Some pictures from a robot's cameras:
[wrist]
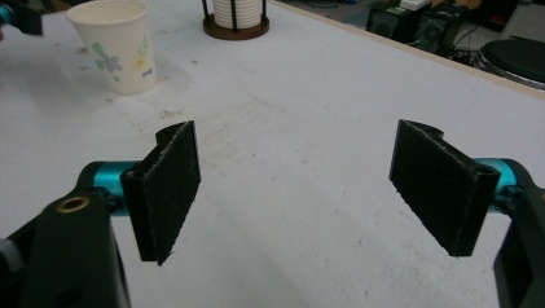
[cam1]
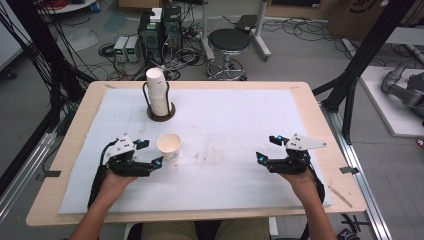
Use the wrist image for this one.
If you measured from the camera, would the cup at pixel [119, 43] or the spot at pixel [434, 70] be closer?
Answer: The cup at pixel [119, 43].
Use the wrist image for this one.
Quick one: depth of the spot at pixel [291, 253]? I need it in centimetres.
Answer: 18.4 cm.
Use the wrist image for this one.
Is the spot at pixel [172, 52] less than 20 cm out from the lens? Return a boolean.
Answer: False
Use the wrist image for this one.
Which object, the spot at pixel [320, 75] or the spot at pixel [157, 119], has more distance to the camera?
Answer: The spot at pixel [320, 75].
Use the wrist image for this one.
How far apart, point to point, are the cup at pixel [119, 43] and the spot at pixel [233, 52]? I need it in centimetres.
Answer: 15.8 cm.
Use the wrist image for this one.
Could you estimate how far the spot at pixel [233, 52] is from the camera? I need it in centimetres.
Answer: 39.3 cm.
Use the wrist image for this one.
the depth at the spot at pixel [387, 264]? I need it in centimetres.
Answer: 18.0 cm.
